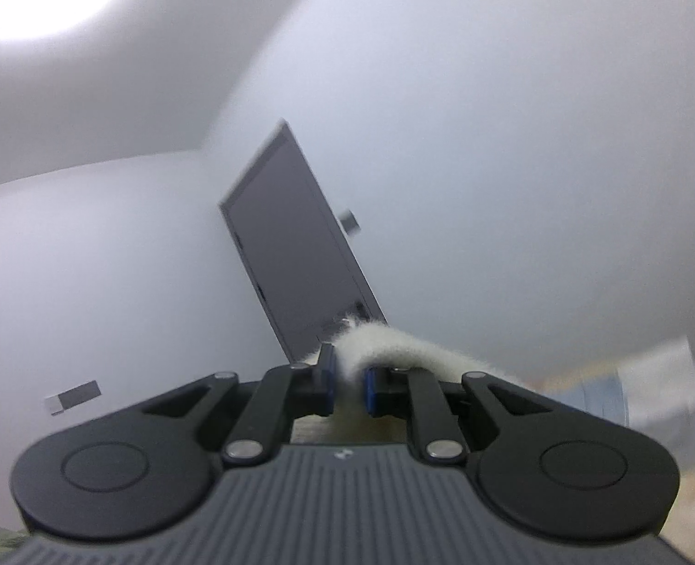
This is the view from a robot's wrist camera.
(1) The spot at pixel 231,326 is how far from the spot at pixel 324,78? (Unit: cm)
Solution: 161
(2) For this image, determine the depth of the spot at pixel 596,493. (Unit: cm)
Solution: 4
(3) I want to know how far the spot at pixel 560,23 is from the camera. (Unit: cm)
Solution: 76
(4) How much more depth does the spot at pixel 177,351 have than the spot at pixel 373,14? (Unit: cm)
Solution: 66
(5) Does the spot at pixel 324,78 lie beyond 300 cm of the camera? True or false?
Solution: False.
